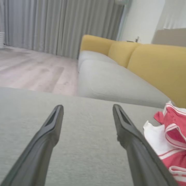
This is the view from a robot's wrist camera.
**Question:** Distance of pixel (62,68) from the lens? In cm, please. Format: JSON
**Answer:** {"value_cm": 232}

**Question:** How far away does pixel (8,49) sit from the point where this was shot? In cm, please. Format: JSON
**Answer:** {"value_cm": 282}

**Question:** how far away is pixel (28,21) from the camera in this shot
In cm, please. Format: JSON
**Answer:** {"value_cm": 319}

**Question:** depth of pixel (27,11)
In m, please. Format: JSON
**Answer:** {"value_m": 3.11}

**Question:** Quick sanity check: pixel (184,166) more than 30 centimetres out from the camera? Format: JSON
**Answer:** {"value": false}

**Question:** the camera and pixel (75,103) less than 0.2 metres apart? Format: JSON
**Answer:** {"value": false}

